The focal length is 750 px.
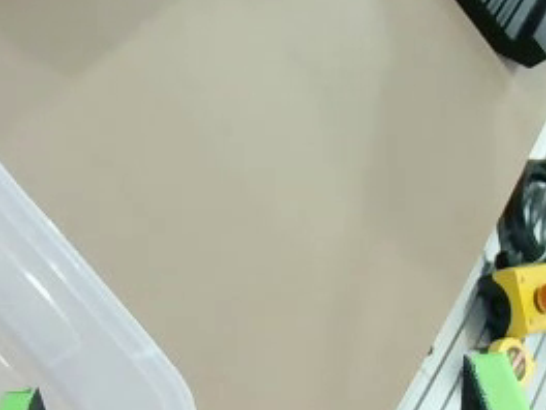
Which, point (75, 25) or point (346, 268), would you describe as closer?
point (75, 25)

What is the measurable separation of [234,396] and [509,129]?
423 millimetres

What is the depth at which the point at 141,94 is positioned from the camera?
492 millimetres

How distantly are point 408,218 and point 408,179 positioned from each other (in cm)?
3.5

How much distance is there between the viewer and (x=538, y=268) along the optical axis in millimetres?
839

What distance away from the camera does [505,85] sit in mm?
754

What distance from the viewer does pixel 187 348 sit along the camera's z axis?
459 millimetres

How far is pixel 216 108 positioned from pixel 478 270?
469 millimetres

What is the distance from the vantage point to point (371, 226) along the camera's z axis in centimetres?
58.1

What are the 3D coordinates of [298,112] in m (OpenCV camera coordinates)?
(0.020, -0.070, 0.571)

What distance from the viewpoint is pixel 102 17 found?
491 millimetres

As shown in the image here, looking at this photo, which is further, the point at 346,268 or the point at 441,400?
the point at 441,400

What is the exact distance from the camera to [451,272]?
0.62 metres

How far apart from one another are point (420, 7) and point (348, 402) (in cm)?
38.8

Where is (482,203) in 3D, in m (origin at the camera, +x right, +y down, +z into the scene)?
(0.194, 0.000, 0.675)

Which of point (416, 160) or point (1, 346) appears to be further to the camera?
point (416, 160)

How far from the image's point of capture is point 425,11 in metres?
0.71

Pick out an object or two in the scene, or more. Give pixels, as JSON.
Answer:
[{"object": "clear tub", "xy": [81, 290]}]
